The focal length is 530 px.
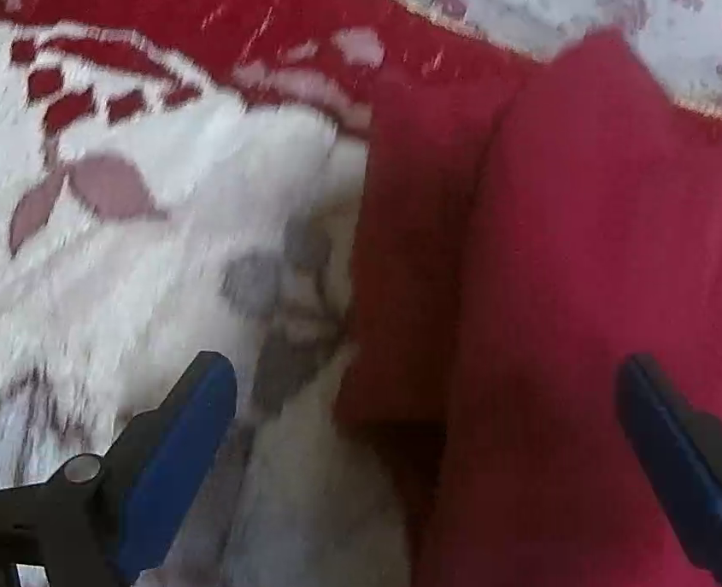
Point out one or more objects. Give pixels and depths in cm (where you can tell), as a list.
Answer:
- red garment [704,302]
- plush blanket [49,324]: 16.9 cm

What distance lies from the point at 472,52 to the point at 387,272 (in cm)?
19.0

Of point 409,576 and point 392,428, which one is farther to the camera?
point 392,428

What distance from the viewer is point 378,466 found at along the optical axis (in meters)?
0.157

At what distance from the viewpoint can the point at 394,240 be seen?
0.164m

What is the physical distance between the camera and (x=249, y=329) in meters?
0.167

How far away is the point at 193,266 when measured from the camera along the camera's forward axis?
0.175 m

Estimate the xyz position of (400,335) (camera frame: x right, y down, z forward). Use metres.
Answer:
(0.011, 0.012, 0.149)

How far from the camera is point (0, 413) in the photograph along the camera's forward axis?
0.151 m

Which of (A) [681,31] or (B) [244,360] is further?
(A) [681,31]

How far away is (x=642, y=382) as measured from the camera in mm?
95

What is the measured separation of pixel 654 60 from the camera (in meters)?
0.285

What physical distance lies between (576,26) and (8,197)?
33.6 centimetres

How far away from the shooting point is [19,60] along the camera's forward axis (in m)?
0.218

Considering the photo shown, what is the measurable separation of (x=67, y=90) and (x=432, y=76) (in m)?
0.197

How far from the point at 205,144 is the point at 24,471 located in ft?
0.491

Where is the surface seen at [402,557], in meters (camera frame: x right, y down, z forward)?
(0.010, 0.080, 0.144)

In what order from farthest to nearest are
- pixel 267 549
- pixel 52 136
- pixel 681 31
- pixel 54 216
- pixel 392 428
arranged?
pixel 681 31 > pixel 52 136 > pixel 54 216 > pixel 392 428 > pixel 267 549
